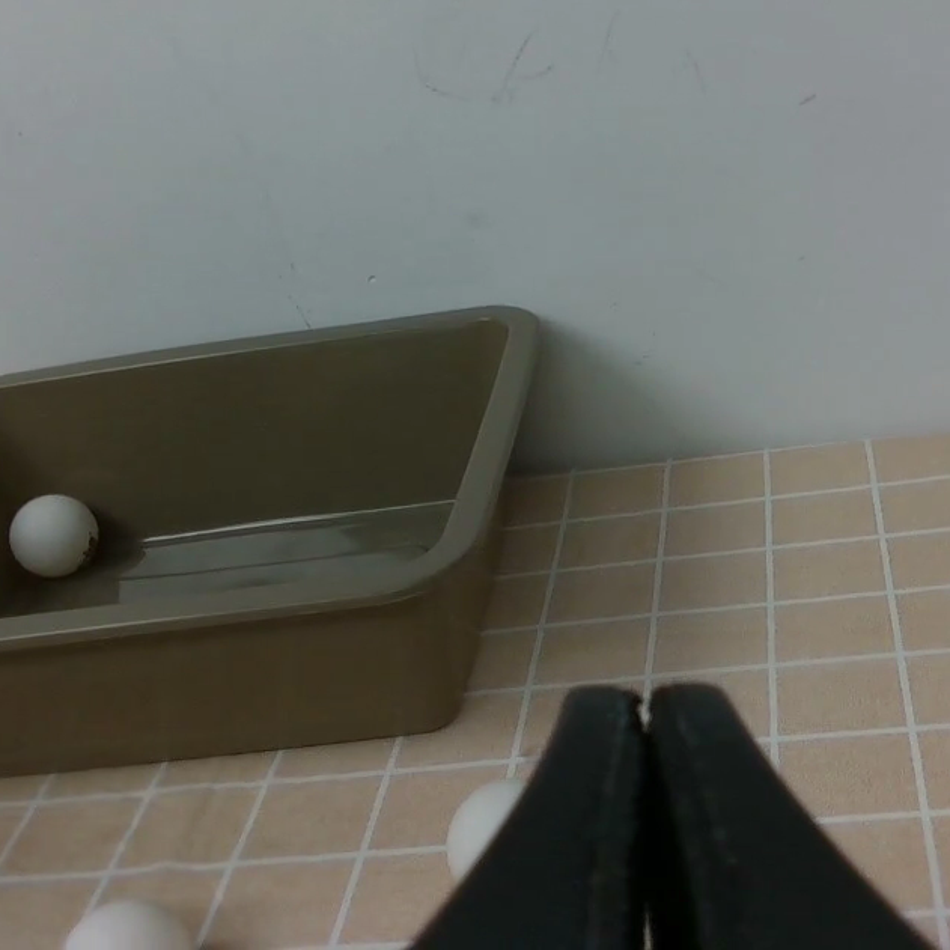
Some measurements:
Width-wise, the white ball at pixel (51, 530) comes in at 3.9 cm.
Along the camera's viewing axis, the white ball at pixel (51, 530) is 65.5 cm out.
